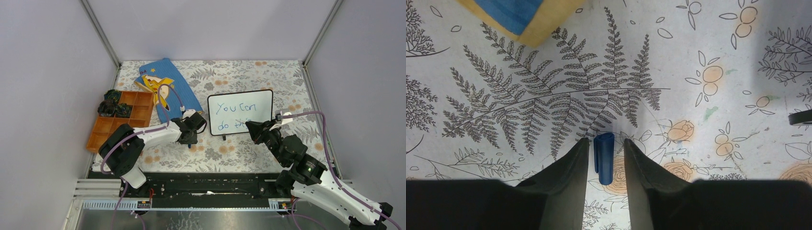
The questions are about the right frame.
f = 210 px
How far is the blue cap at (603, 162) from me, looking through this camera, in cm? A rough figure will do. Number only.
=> 15
